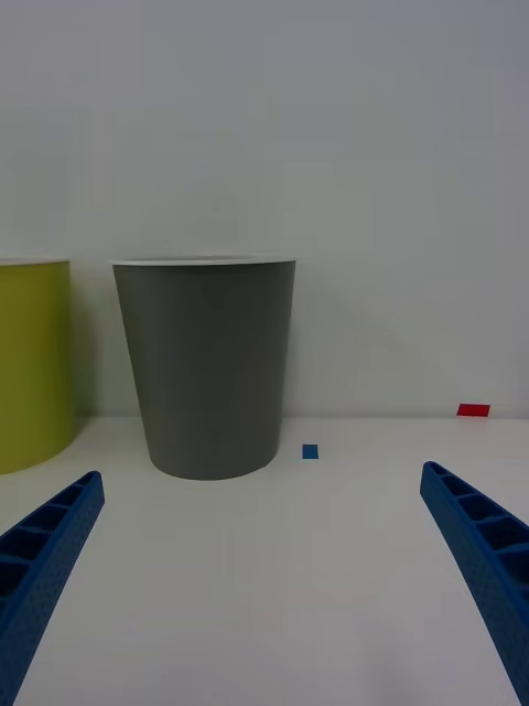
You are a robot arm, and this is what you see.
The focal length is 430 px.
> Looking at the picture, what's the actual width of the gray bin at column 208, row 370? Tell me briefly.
Just about 16.2 cm.
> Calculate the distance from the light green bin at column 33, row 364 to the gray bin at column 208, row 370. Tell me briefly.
Straight line: 20.1 cm.
